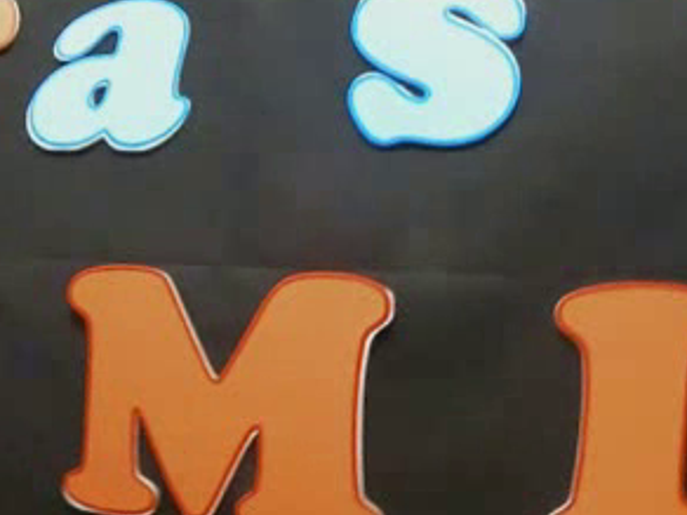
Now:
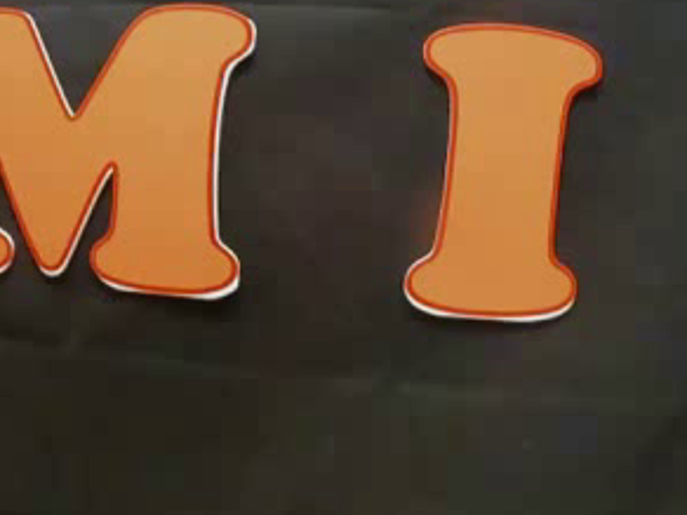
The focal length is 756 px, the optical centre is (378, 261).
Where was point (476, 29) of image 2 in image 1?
[604, 289]
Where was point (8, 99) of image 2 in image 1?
[149, 358]
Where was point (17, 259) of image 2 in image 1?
[161, 507]
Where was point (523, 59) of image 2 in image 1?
[651, 317]
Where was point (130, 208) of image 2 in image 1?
[275, 466]
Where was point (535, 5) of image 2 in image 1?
[657, 258]
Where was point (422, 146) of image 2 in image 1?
[557, 406]
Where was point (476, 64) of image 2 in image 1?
[606, 325]
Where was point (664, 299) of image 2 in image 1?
out of view
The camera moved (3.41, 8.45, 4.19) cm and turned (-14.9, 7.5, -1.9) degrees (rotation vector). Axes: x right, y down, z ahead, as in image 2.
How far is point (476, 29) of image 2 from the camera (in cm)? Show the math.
Match in image 1: (604, 289)
Lens distortion: too large to triangulate
Estimated depth ≈ 63.5 cm
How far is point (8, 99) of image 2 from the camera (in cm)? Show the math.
Match in image 1: (149, 358)
Lens distortion: too large to triangulate
Estimated depth ≈ 65.9 cm
